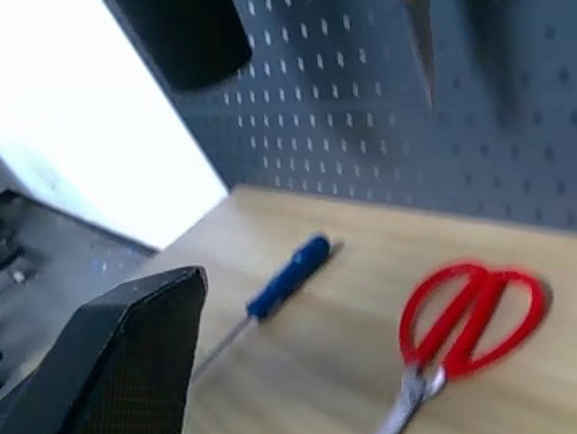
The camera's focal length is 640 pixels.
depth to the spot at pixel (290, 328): 472 millimeters
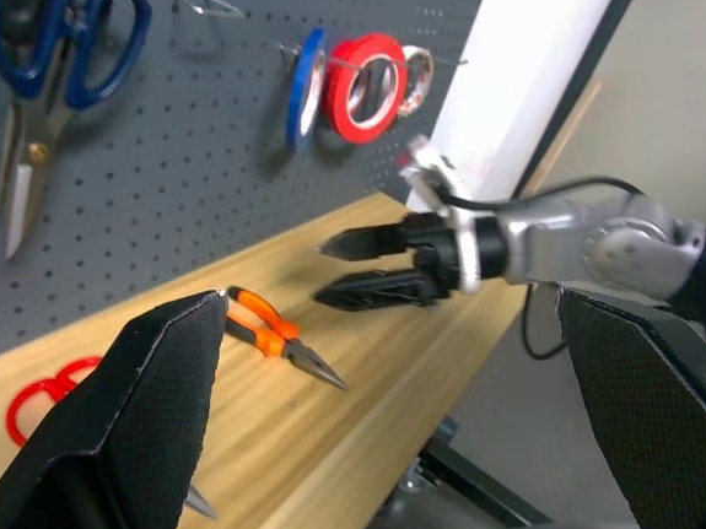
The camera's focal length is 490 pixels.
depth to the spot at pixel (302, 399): 417 millimeters
